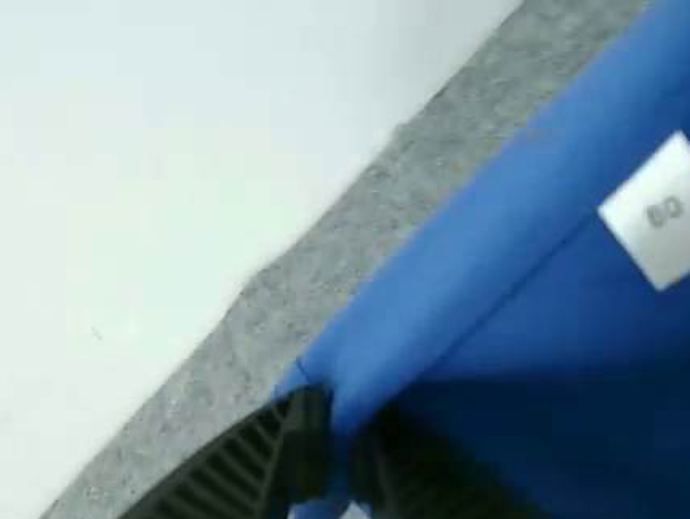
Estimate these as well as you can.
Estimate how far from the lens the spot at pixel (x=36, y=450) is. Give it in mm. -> 417mm
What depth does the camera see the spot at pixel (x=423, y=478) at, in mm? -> 105mm
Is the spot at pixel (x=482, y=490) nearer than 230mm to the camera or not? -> yes
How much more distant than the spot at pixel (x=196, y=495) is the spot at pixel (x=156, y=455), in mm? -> 292mm
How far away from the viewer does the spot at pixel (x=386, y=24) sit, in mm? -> 321mm
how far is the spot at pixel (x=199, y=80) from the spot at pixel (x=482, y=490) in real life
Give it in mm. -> 245mm
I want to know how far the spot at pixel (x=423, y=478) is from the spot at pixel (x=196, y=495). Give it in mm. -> 33mm
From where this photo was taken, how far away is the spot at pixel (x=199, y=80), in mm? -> 306mm
